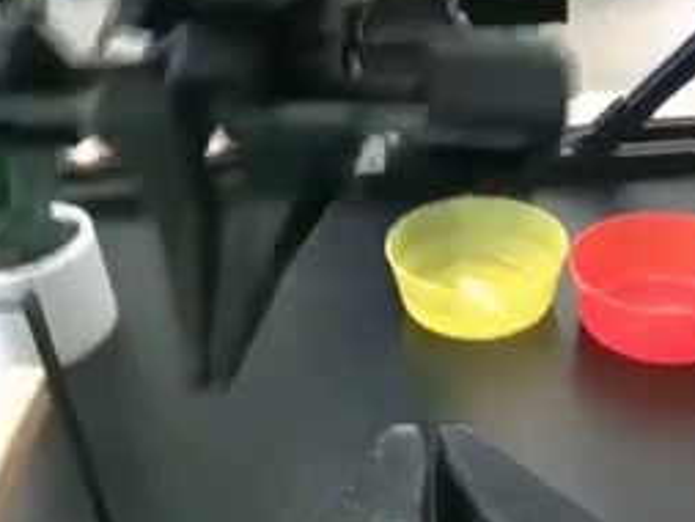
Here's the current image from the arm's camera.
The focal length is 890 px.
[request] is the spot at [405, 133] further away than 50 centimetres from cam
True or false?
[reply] False
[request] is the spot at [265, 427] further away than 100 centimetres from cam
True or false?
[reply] False
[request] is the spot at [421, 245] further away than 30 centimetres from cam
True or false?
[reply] True
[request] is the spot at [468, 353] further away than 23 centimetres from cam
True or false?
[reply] True
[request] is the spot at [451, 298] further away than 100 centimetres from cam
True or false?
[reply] False
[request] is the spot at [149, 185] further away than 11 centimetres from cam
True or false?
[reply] True
